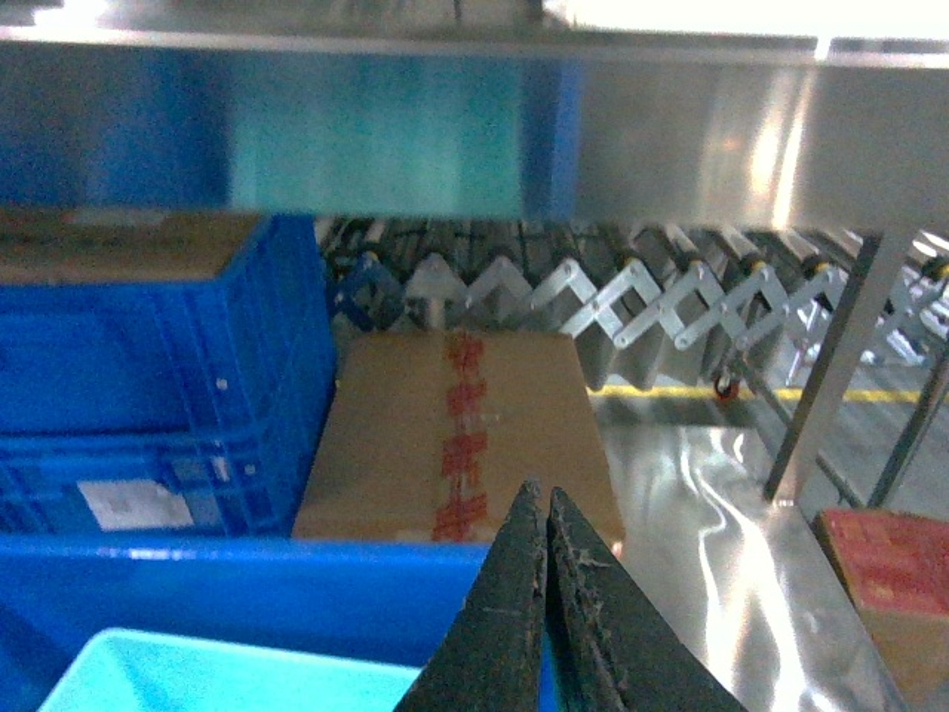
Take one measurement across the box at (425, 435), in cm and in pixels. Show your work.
Real size ~ 37.1 cm
Endpoints: (326, 433), (600, 439)
Size in pixels = sqrt((600 - 326)**2 + (439 - 433)**2) = 274 px
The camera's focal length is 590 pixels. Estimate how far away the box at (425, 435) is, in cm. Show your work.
Depth = focal length * real size / size in pixels = 590 * 37.1 / 274 = 79.9 cm
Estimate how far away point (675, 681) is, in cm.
6.1
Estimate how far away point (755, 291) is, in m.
1.050
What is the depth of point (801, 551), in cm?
89.1
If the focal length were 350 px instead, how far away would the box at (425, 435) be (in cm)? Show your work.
Depth = focal length * real size / size in pixels = 350 * 37.1 / 274 = 47.4 cm
